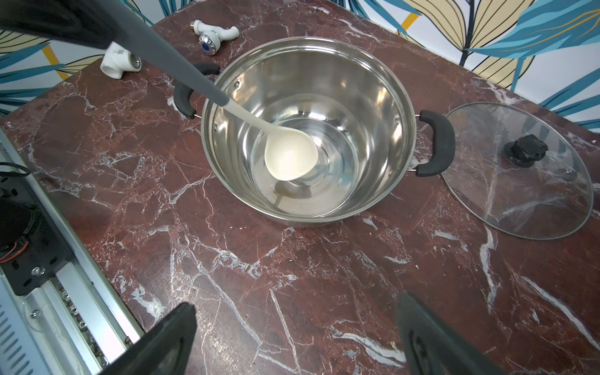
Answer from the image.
What's the left-right separation from the fingertips to the metal rail at <81, 292>? Answer: Left 298 mm.
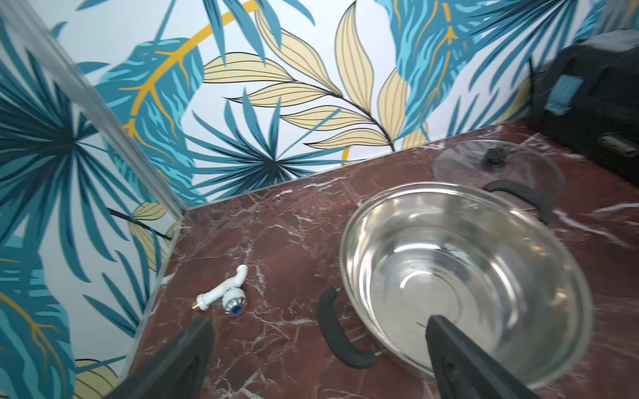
What's the left-right separation from the fingertips to the pot at <463, 276>? Answer: Right 239 mm.
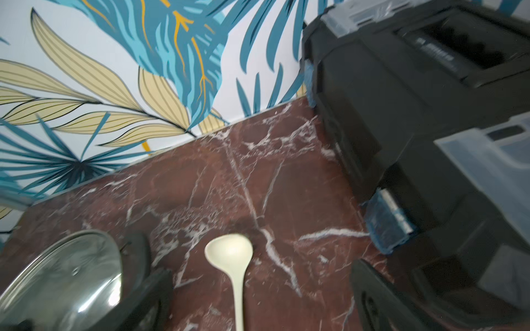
What's the left-right separation from the fingertips to the spoon at <229, 252>? Answer: Left 52 mm.
